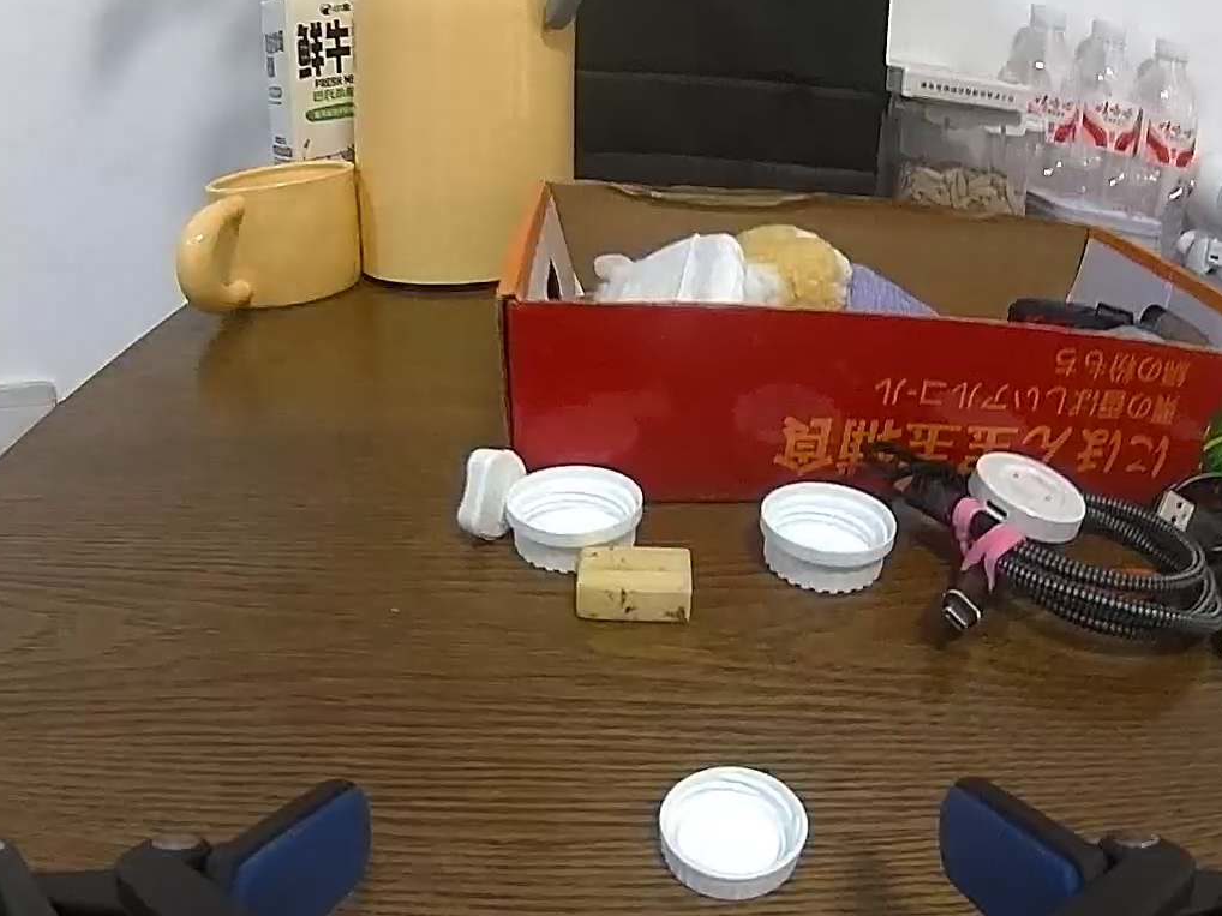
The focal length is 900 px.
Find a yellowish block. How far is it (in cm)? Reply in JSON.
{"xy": [635, 584], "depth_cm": 24.1}
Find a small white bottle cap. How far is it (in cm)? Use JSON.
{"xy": [732, 831], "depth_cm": 17.6}
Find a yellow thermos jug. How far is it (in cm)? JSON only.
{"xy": [462, 87], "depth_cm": 44.8}
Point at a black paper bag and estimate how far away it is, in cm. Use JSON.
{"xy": [732, 5], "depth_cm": 54.7}
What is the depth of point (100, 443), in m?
0.338
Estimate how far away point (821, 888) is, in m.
0.174
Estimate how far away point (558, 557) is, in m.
0.261
